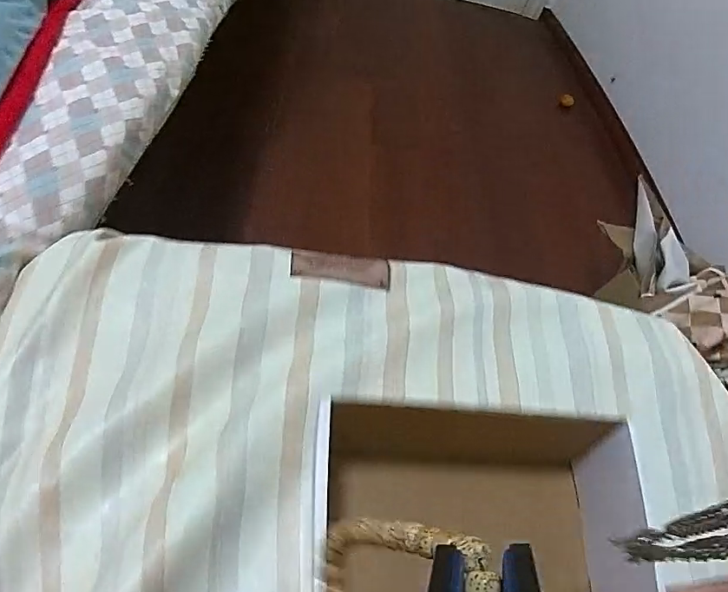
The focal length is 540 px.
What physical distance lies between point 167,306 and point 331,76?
125.8cm

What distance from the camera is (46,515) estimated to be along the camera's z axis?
25.9 centimetres

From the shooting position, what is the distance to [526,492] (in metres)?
0.313

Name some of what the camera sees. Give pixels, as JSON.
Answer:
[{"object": "beaded bracelet", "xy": [390, 538]}]

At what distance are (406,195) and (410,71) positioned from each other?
600mm

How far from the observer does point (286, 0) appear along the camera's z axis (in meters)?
1.778

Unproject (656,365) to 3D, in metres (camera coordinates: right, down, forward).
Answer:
(0.239, 0.050, 0.389)

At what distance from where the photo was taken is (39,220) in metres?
0.396

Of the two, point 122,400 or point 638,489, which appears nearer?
point 638,489

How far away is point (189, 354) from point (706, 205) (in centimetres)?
119.9

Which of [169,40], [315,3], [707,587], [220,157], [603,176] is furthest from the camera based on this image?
[315,3]

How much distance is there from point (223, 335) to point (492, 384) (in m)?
0.190

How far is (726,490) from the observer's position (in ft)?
1.083

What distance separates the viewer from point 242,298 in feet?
1.220

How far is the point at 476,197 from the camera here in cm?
121.0

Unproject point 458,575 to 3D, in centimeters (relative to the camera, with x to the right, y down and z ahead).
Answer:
(1.9, 5.9, 10.1)

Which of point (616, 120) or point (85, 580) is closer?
point (85, 580)

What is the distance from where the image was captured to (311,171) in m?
1.170
